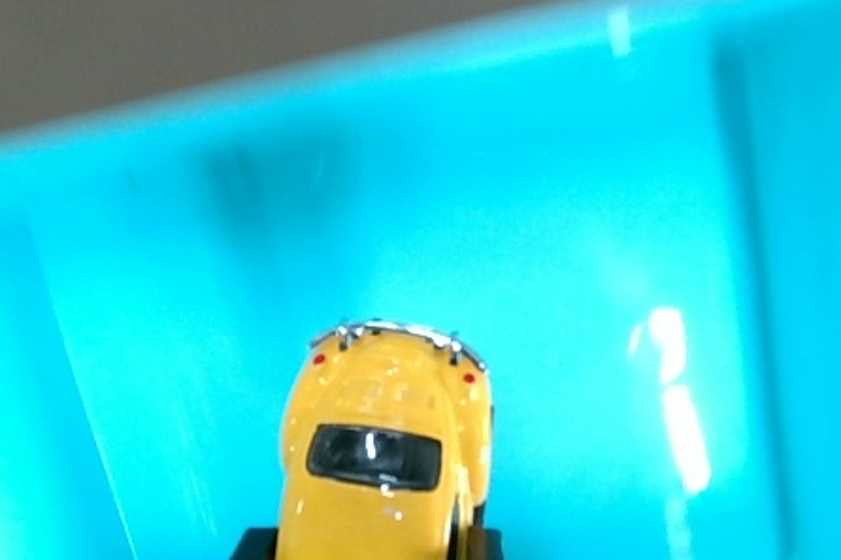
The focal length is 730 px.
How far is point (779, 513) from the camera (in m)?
0.308
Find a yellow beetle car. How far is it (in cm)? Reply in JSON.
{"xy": [391, 415], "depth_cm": 14.8}
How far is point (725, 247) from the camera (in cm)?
28.5
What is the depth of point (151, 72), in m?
0.284
